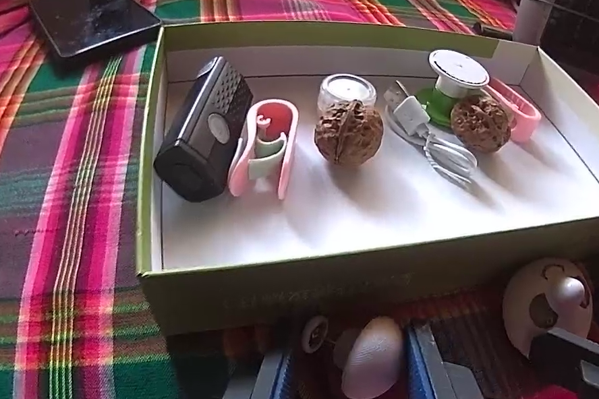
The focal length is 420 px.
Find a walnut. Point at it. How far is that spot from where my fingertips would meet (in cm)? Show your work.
Where the fingertips would meet: pixel (350, 335), depth: about 13.1 cm
Walnut: pixel (349, 132), depth: about 16.5 cm
Forward = object depth - fingertip depth = 16.5 - 13.1 = 3.4 cm
Right of the fingertips: about -0.1 cm
Down from the fingertips: about -7.3 cm
Straight-line distance = sqrt(forward^2 + right^2 + down^2) = sqrt(3.4^2 + (-0.1)^2 + (-7.3)^2) = 8.1 cm
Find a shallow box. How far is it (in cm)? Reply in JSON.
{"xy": [243, 269], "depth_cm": 10.0}
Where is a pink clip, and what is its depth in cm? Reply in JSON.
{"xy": [525, 114], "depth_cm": 21.4}
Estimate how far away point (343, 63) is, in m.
0.223
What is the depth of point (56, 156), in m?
0.157
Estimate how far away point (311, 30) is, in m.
0.201
